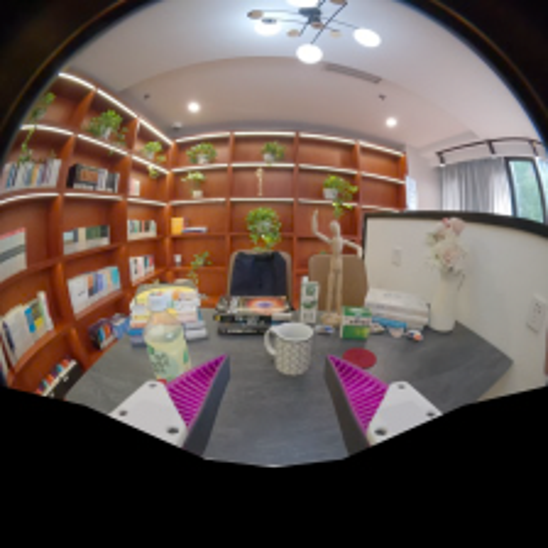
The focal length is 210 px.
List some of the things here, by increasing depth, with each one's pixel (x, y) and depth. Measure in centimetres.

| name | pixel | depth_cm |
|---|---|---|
| white patterned mug | [292, 348] | 40.9 |
| red round coaster | [363, 358] | 46.9 |
| white flower vase | [444, 304] | 52.9 |
| green box | [355, 324] | 55.8 |
| book | [397, 302] | 63.1 |
| wooden mannequin figure | [331, 316] | 67.4 |
| chair | [245, 277] | 125.1 |
| chair | [355, 285] | 130.2 |
| green potted plant | [152, 150] | 182.3 |
| green potted plant | [204, 152] | 222.6 |
| green potted plant | [272, 150] | 225.8 |
| green potted plant | [194, 177] | 232.5 |
| green potted plant | [336, 189] | 233.7 |
| green potted plant | [262, 226] | 241.3 |
| wooden bookshelf | [179, 199] | 242.4 |
| book | [177, 223] | 251.0 |
| green potted plant | [199, 260] | 260.5 |

